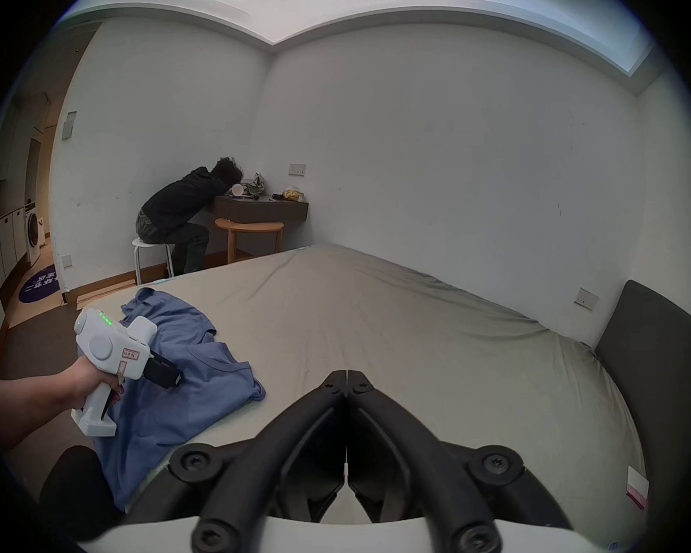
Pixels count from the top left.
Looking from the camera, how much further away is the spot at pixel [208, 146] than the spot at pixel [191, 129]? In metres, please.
0.20 m
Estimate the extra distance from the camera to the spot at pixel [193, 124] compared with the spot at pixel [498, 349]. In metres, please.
0.63 m
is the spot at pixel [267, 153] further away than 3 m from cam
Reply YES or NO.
NO
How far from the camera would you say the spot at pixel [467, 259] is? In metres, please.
1.11 m
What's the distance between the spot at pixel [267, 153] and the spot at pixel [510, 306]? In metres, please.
2.23 m
